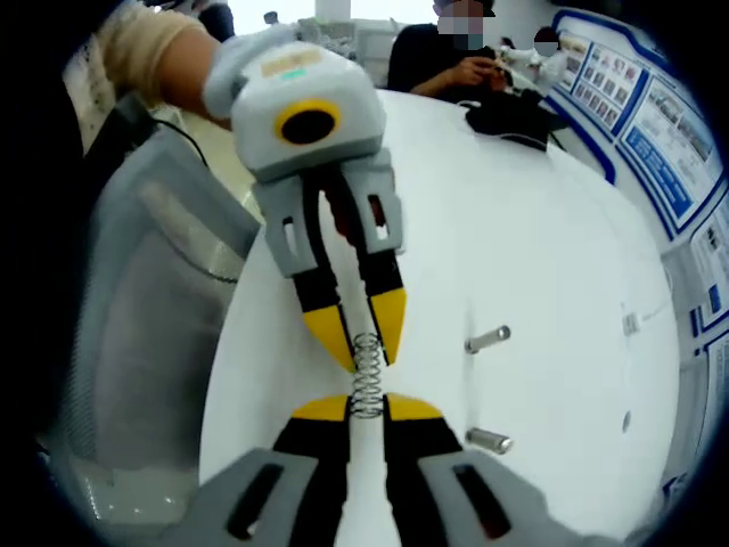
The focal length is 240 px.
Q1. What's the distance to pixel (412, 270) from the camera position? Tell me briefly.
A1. 24.1 centimeters, roughly.

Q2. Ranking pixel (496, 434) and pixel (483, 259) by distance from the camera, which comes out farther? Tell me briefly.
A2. Pixel (483, 259) is the more distant one.

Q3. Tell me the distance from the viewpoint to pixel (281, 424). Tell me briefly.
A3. Close to 17.0 centimeters.

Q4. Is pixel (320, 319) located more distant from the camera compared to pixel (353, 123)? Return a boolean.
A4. True

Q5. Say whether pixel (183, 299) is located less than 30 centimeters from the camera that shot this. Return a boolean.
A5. True

